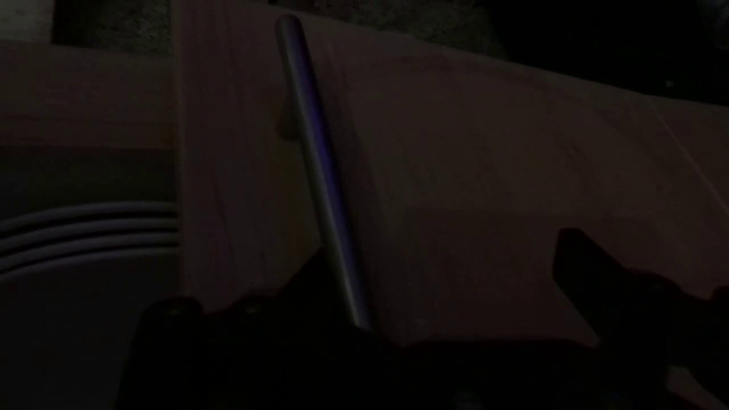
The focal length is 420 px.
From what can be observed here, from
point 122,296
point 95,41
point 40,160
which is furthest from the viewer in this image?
point 95,41

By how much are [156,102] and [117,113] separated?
0.02 m

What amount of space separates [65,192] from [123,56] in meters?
0.08

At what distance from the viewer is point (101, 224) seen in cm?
20.2

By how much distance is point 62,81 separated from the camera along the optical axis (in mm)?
203

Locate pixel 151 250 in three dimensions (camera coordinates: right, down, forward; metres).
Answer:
(-0.106, 0.022, 0.206)

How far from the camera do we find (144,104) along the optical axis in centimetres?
21.3

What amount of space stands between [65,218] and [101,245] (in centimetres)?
2.2

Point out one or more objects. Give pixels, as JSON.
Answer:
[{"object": "silver handle", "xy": [315, 147]}]

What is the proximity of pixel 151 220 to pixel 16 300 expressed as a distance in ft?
0.26

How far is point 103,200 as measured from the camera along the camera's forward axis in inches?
8.47

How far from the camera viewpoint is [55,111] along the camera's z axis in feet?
0.64

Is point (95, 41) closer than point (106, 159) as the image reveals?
No

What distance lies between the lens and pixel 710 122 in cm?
39.6

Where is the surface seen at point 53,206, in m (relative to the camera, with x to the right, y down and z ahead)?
(-0.159, 0.001, 0.213)

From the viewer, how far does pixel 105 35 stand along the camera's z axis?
0.60m

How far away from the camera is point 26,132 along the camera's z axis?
0.19 meters

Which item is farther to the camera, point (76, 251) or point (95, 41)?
point (95, 41)
